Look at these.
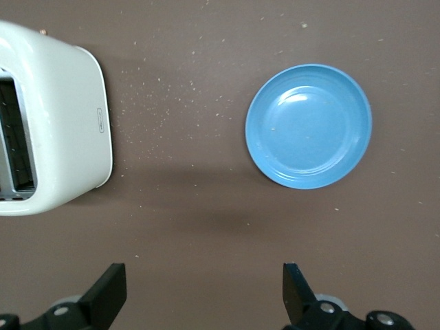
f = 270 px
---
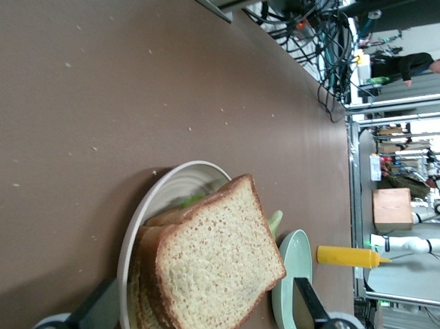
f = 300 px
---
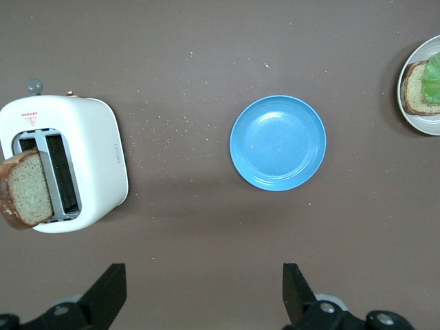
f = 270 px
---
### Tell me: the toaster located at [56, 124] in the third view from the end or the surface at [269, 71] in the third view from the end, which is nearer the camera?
the toaster located at [56, 124] in the third view from the end

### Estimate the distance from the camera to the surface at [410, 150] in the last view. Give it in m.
0.575 m

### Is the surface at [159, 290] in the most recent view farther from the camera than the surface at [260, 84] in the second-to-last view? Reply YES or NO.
YES

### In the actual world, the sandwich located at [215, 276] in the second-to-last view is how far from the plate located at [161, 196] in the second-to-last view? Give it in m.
0.082 m

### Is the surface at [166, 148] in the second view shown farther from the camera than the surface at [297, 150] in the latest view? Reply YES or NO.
NO

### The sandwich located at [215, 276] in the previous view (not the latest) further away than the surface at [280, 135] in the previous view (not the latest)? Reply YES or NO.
NO

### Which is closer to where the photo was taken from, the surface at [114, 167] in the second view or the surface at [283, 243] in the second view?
the surface at [114, 167] in the second view

